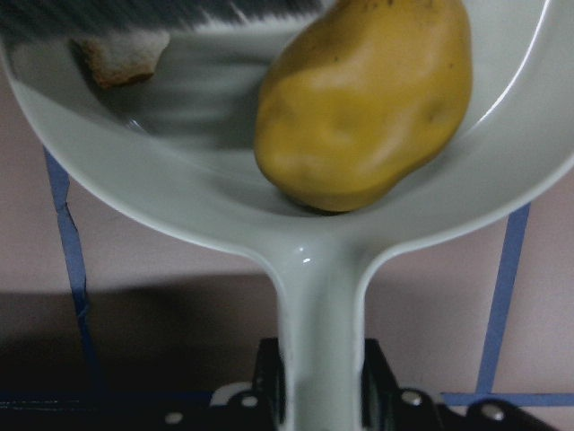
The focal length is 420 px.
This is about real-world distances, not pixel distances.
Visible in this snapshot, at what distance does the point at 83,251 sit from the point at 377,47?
0.186 m

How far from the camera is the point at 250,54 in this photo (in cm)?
18.1

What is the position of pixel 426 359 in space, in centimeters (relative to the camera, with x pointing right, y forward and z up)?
(8.2, 24.9, -8.6)

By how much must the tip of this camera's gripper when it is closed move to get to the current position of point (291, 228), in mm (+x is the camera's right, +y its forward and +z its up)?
(-11, 2, 53)

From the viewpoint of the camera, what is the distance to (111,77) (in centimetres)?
16.7

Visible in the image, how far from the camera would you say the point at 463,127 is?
181mm

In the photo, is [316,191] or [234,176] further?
[234,176]

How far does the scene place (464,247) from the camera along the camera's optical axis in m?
0.225

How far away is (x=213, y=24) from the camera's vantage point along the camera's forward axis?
0.174 meters

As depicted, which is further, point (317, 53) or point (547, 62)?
point (547, 62)

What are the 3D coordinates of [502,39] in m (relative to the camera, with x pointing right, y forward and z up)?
(0.089, 0.172, 0.073)

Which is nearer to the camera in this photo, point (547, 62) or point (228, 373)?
point (547, 62)

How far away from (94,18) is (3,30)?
0.030 meters

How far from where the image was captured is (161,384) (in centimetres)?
25.8

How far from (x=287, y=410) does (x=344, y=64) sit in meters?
0.114

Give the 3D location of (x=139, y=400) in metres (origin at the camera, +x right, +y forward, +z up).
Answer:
(-0.094, 0.263, -0.117)

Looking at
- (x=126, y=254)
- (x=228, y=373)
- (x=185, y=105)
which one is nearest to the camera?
(x=185, y=105)

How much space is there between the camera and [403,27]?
0.437 feet

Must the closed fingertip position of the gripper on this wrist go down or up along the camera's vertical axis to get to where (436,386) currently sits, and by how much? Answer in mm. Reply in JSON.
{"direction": "down", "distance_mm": 47}

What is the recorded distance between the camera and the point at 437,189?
6.55 inches

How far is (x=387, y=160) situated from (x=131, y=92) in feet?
0.371

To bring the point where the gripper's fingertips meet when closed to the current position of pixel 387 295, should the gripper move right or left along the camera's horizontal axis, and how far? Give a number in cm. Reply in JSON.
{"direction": "right", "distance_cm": 4.4}

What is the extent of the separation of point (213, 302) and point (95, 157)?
117mm

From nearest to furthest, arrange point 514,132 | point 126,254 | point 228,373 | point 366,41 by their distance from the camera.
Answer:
point 366,41, point 514,132, point 126,254, point 228,373

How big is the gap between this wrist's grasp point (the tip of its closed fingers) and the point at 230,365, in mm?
109

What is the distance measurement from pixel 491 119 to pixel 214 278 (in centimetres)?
15.9

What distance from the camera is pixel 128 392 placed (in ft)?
0.856
